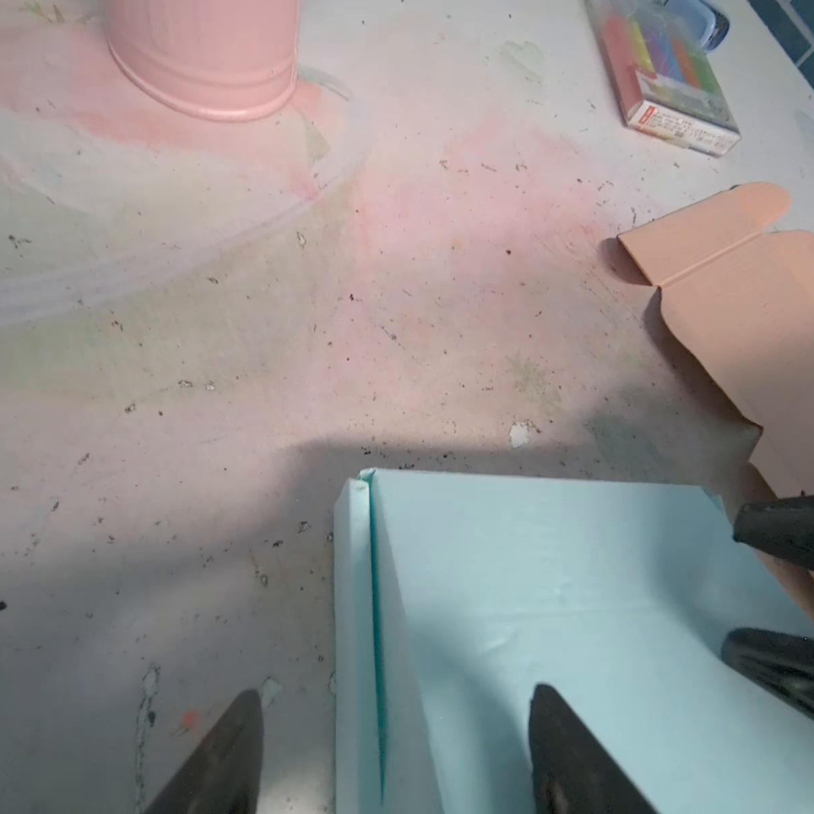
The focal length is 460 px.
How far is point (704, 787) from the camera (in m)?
0.11
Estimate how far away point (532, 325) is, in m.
0.25
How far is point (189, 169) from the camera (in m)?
0.22
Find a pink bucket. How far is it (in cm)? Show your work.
Pixel: (208, 55)
Edge pixels: (115, 60), (296, 60)
Span in the image = 296 - 115 = 181 px
True span ≈ 8.5 cm
Distance from the camera = focal length * true span / span in the image = 460 * 8.5 / 181 = 21.6 cm
